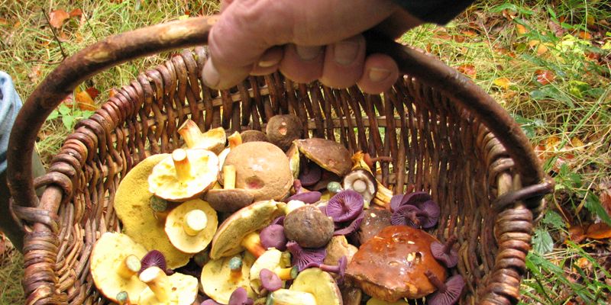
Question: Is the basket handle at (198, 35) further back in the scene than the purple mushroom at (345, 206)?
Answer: No

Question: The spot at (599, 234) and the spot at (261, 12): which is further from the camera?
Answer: The spot at (599, 234)

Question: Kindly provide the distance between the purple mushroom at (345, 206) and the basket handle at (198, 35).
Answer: 7.9 inches

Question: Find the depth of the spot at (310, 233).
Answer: 20.5 inches

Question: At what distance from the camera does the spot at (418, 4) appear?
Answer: 14.7 inches

